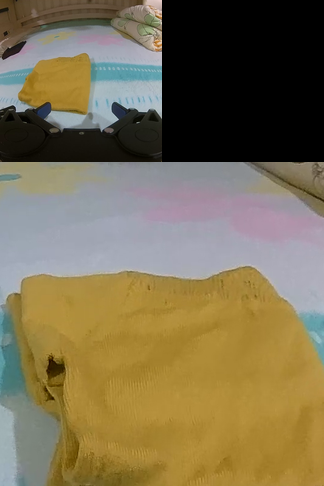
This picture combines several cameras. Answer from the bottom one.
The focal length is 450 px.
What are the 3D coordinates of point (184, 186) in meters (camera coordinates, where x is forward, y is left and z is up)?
(0.755, -0.045, 0.232)

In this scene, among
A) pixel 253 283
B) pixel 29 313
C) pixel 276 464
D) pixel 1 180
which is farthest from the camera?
pixel 1 180

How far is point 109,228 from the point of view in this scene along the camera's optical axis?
552mm

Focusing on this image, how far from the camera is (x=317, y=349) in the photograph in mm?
395

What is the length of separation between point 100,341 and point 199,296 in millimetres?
113

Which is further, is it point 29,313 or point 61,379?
point 29,313

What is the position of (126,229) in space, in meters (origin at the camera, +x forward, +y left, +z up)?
(0.557, 0.040, 0.116)

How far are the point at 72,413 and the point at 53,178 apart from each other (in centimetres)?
54.6

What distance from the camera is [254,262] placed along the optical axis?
534 mm

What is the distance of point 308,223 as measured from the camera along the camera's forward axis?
2.324 feet

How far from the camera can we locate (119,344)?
1.063 ft

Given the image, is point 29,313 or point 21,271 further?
point 21,271

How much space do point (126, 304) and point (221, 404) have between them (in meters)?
0.126

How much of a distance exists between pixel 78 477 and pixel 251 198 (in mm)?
645

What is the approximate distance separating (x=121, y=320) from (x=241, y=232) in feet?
1.045

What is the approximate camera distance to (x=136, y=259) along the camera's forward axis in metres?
0.490

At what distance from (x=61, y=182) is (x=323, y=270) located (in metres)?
0.409

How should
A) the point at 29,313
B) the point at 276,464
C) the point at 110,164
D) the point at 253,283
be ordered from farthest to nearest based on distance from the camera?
the point at 110,164 > the point at 253,283 > the point at 29,313 > the point at 276,464

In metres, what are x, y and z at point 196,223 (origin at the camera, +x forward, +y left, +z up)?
(0.611, -0.050, 0.136)

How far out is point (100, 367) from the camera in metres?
0.299

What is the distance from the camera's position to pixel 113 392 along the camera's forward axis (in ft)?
0.914

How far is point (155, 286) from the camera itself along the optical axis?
402mm
